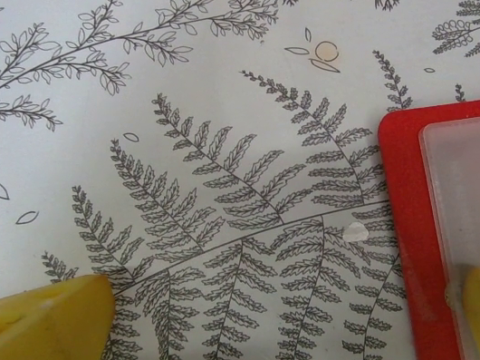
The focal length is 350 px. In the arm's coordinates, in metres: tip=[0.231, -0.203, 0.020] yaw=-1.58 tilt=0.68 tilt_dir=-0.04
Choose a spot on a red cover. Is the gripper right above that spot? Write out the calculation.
Red cover: pixel (432, 320)
Going straight down, the gripper lands at: (287, 286)
Offset right in the image ≈ 0.040 m
Offset up in the image ≈ -0.010 m
Image right, in the arm's axes = (cos(yaw), sin(yaw)) = (cos(-1.58), sin(-1.58)) = (-0.009, -1.000)
Image up, in the arm's axes = (-sin(yaw), cos(yaw)) = (1.000, -0.009)
Move = offset right * image right + offset up * image up = 0.040 * (-0.009, -1.000) + (-0.010) * (1.000, -0.009) = (-0.010, -0.040) m
Target = tip + move = (0.231, -0.203) + (-0.010, -0.040) = (0.221, -0.243) m
Distance to move = sqrt((-0.010)^2 + (-0.040)^2) = 0.041 m
Lined up (within 0.02 m)? 0.041 >= 0.02, so no
